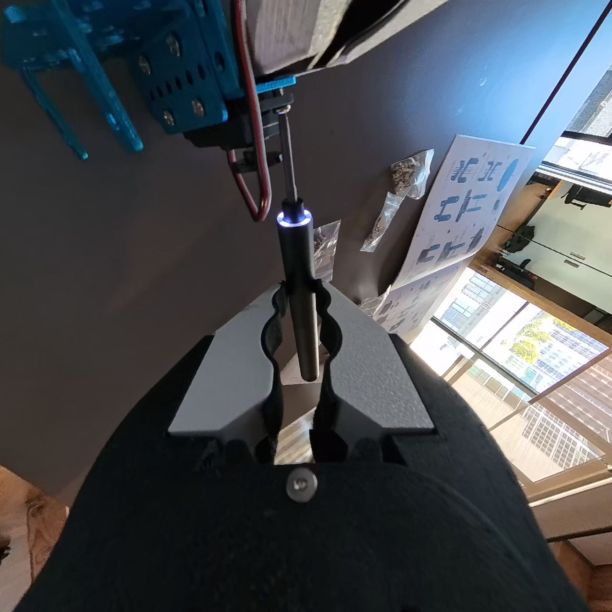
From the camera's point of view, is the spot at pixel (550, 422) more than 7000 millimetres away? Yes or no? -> No.
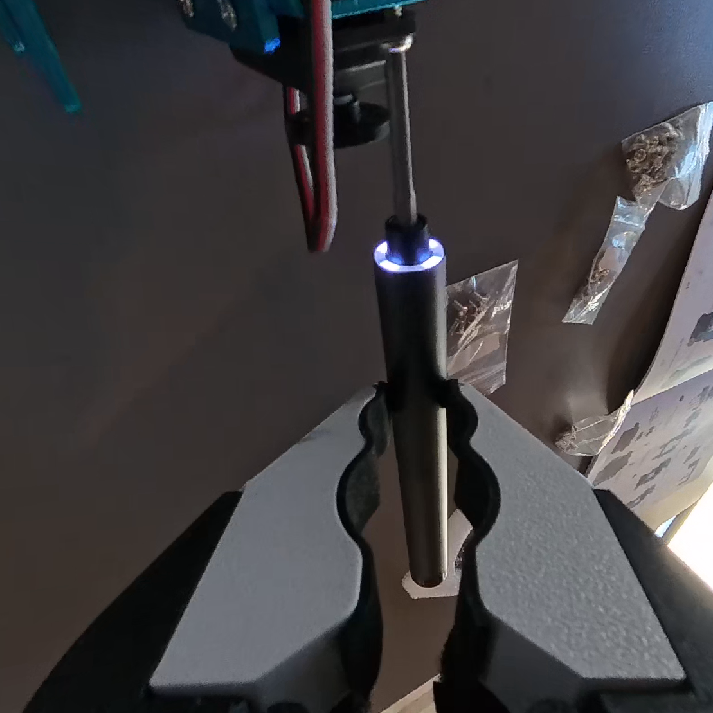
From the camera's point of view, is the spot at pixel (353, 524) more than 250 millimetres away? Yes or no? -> No.
